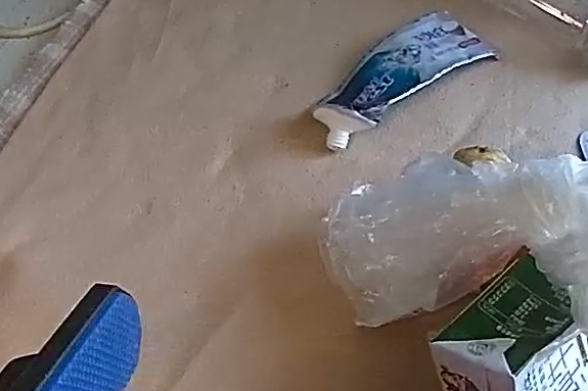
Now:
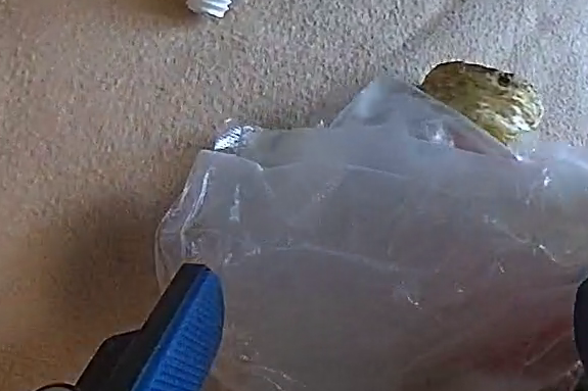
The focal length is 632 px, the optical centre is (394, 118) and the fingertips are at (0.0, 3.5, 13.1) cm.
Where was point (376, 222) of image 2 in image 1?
[416, 208]
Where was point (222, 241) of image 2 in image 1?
[348, 226]
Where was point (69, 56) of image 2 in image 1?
[272, 171]
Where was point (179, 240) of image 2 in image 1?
[330, 230]
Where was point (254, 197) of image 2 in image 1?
[363, 204]
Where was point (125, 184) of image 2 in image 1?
[304, 223]
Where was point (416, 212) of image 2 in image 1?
[432, 202]
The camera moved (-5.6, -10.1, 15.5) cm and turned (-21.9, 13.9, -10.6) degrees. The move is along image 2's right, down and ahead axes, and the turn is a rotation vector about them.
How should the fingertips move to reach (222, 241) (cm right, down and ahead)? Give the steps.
Match in image 1: (348, 226)
Lens distortion: small
Corrected for the turn = (348, 226) rotated by (21.9, -13.9, 10.6) degrees = (188, -46)
Parallax in y = -46 - 241 = -287 px
Pixels from centre = -46 - 118 = -164 px
Depth = (focal length · move down - pixels from centre · move ahead) / parallax = (632 · (-10.1) - (-164) · 15.5) / (-287) = (-6383.2 - (-2542)) / (-287) = -3841.2 / (-287) = 13.4 cm
Right of the camera ≈ -3.8 cm
Down from the camera ≈ 2.7 cm
From the fingertips = (right, down, depth) - fingertips = (-3.8, 2.7, 13.4) - (0.0, 3.5, 13.1) = (-3.8, -0.8, 0.3) cm
Is that point where the fingertips would close? maybe
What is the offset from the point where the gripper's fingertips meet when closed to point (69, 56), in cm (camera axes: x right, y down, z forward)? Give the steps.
Match in image 1: (272, 171)
Lens distortion: significant, but it mostly cancels in the depth
Corrected for the turn = (272, 171) rotated by (21.9, -13.9, 10.6) degrees = (105, -126)
Parallax in y = -126 - 56 = -182 px
Pixels from centre = -126 - 118 = -244 px
Depth = (focal length · move down - pixels from centre · move ahead) / parallax = (632 · (-10.1) - (-244) · 15.5) / (-182) = (-6383.2 - (-3782)) / (-182) = -2601.2 / (-182) = 14.3 cm
Right of the camera ≈ -8.2 cm
Down from the camera ≈ -1.5 cm
From the fingertips = (right, down, depth) - fingertips = (-8.2, -1.5, 14.3) - (0.0, 3.5, 13.1) = (-8.2, -5.0, 1.2) cm
Is that point where the fingertips would close? no
